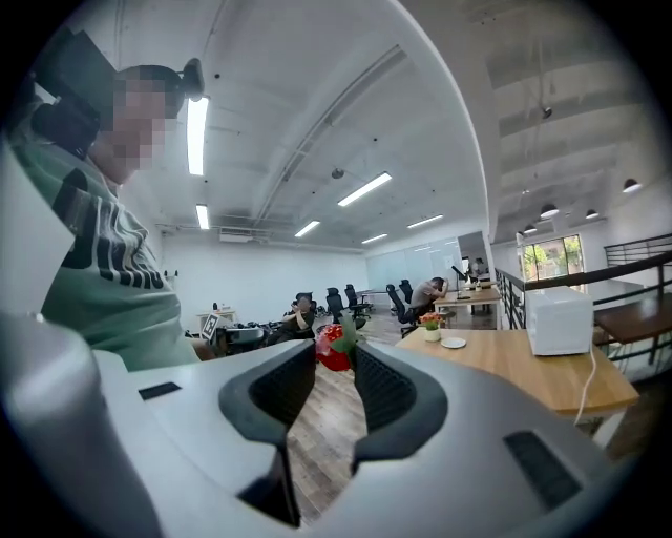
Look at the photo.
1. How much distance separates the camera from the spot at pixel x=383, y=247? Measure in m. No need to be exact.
Roughly 6.69 m
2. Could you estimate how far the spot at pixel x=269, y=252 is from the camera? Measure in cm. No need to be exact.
Roughly 513 cm
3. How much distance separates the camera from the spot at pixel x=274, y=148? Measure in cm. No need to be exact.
Roughly 216 cm
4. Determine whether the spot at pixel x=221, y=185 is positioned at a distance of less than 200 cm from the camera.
No
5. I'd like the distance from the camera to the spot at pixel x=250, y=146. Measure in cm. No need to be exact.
Roughly 199 cm
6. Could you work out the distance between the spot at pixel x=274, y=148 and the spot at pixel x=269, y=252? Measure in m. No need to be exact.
Roughly 3.57 m
